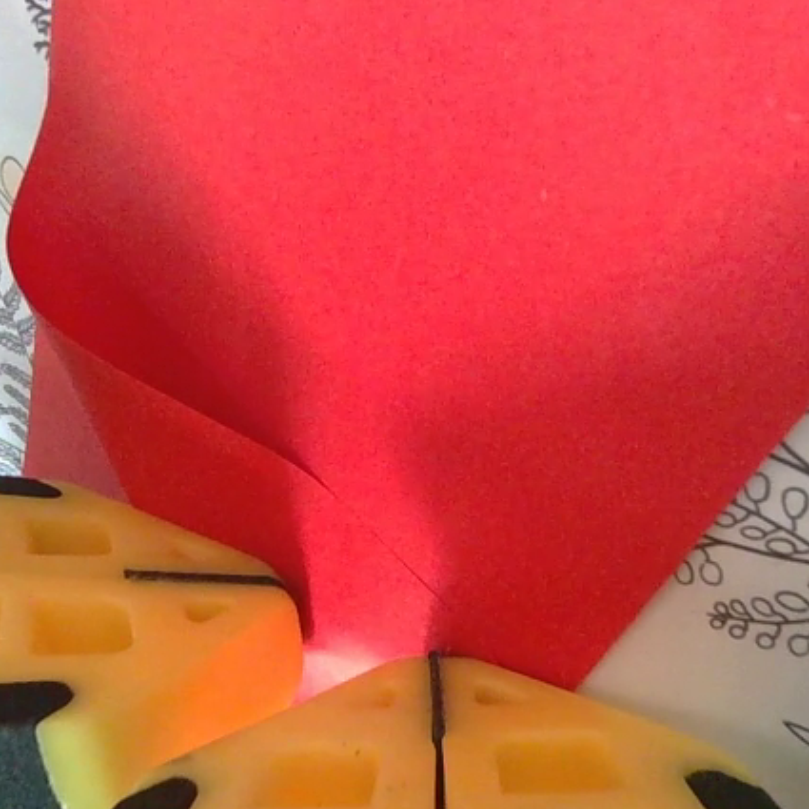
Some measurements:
<question>To have my jaws aim straight at the red paper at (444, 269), which way in my camera view: up or down?
1) down
2) up</question>
<answer>2</answer>
